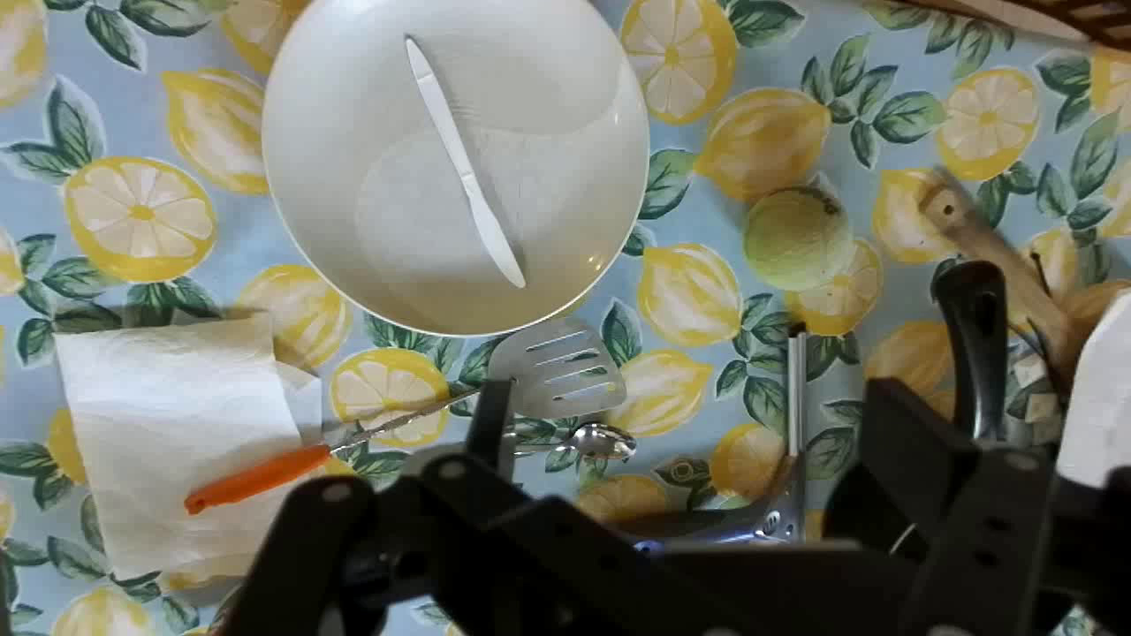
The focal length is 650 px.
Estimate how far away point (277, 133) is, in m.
0.35
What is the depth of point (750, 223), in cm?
41.2
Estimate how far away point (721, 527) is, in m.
0.49
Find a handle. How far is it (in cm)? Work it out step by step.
Pixel: (292, 465)
Edge pixels: (186, 506), (329, 451)
Size in the image = √((329 − 186)² + (506 − 451)²) = 153 px
True size ≈ 10.0 cm
Depth = focal length × true size ÷ size in the image = 650 × 10.0 ÷ 153 = 42.5 cm
